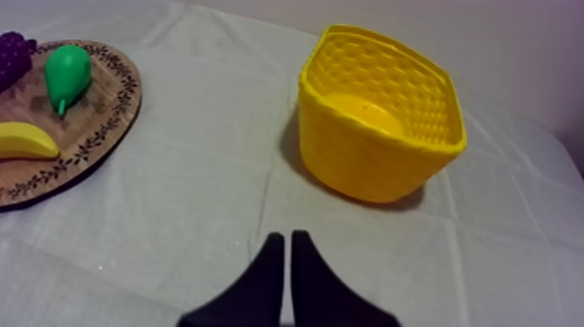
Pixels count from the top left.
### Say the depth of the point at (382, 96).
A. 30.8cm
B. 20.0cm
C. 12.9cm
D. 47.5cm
D. 47.5cm

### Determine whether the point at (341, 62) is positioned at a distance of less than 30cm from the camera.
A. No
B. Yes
A. No

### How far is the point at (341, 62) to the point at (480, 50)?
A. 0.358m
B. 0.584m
A. 0.358m

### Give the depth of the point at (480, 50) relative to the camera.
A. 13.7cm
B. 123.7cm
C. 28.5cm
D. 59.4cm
D. 59.4cm

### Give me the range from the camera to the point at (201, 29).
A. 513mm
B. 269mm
A. 513mm

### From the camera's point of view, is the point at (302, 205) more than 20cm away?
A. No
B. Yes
B. Yes

